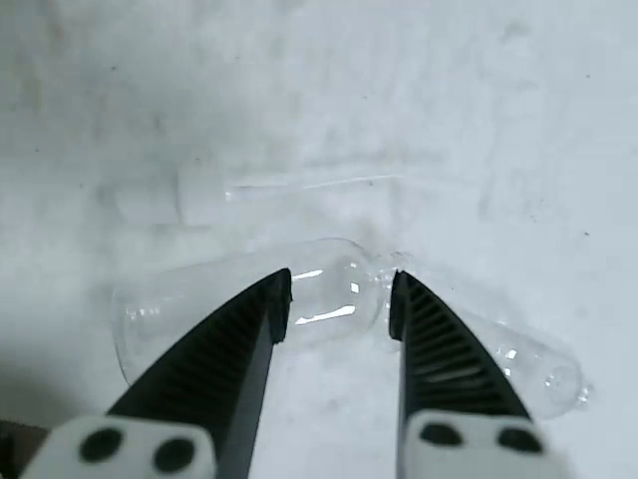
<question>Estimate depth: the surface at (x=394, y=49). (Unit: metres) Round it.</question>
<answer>Estimated at 0.20 m.</answer>
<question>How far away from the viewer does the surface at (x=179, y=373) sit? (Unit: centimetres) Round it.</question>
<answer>Looks like 10 cm.</answer>
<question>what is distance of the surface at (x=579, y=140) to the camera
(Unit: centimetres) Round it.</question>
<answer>23 cm.</answer>
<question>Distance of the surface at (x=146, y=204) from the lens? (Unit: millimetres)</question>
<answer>185 mm or so.</answer>
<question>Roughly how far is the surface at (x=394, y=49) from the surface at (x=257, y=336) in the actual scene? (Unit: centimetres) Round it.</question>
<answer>Approximately 15 cm.</answer>
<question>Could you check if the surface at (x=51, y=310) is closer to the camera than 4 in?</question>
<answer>no</answer>
